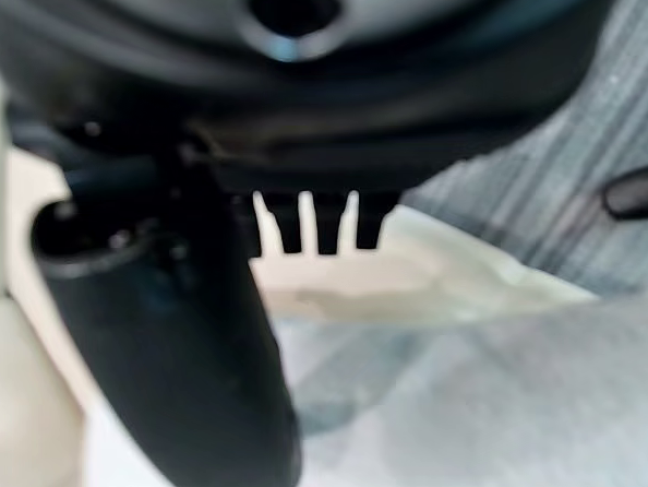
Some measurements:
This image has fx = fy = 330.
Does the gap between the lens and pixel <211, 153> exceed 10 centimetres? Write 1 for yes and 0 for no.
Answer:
0
